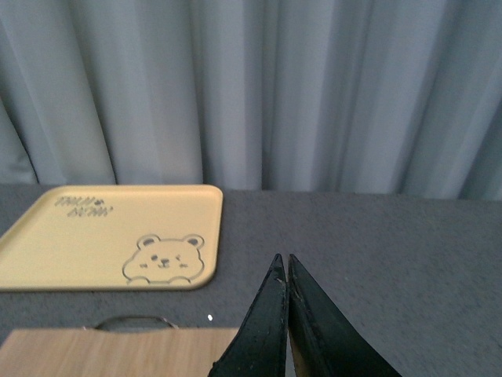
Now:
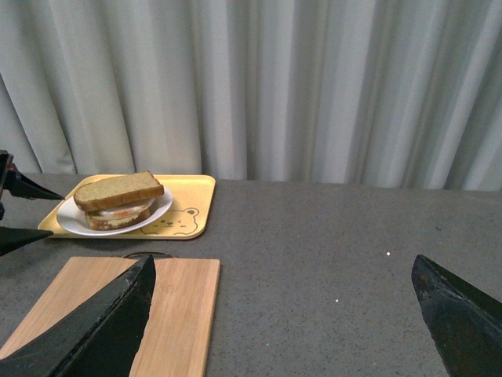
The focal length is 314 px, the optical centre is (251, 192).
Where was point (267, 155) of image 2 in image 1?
[289, 158]
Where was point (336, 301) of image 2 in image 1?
out of view
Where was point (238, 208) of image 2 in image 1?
[256, 233]
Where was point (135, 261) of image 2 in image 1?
[114, 336]
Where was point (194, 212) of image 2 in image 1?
[197, 242]
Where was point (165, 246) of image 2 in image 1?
[159, 300]
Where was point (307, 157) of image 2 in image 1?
[339, 160]
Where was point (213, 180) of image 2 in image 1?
[220, 192]
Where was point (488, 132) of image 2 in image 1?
out of view
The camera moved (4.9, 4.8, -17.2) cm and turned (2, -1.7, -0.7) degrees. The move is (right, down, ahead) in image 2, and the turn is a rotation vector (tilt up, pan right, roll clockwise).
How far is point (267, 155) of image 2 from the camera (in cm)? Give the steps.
Same point in image 1: (289, 158)
Lens distortion: small
Without the rotation = (289, 158) rotated by (-2, 1.7, 0.7) degrees = (299, 169)
Parallax in x = 299 - 267 = 32 px
Pixels from centre = 299 - 251 = 48 px
Depth = (focal length · move right - pixels from centre · move ahead) / parallax = (314 · 4.9 - 48 · (-17.2)) / 32 = (1538.6 - (-825.6)) / 32 = 2364.2 / 32 = 73.9 cm
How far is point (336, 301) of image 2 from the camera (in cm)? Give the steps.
Same point in image 1: out of view, so can't triangulate
Depth by eye ≈ 43.5 cm
